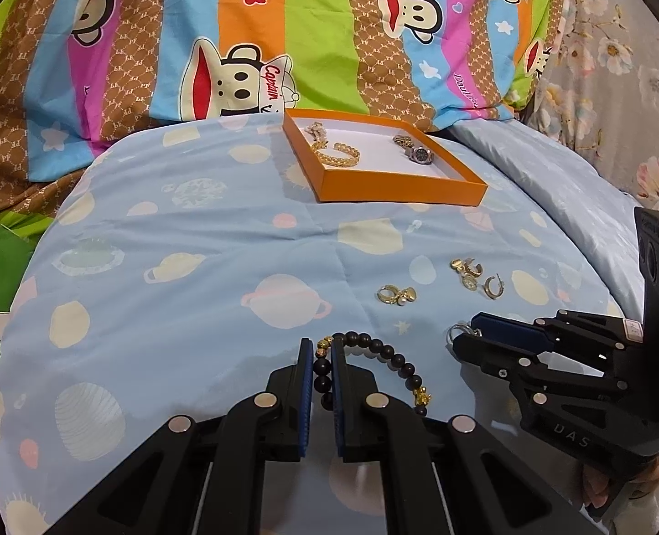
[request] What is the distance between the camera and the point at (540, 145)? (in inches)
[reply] Maybe 25.6 inches.
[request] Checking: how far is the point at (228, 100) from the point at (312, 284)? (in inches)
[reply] Somewhere around 15.7 inches.
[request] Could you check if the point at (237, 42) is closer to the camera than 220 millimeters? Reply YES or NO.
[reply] NO
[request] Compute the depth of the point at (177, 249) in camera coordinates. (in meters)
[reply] The depth is 0.180 meters.
